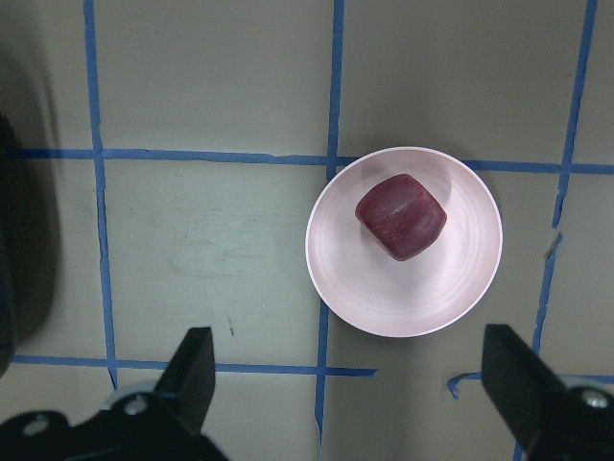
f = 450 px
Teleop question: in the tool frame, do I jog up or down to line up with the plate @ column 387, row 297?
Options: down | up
down
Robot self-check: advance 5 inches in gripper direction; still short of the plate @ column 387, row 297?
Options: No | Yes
Yes
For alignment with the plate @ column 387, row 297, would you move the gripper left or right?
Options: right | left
right
